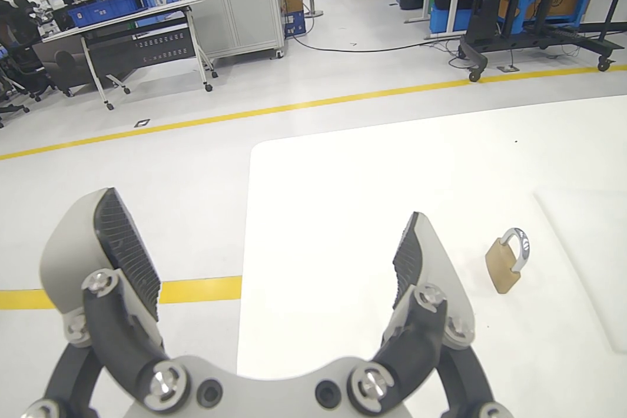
> For a 2 centimetres opening, is the padlock narrow enough? Answer yes or no.
No
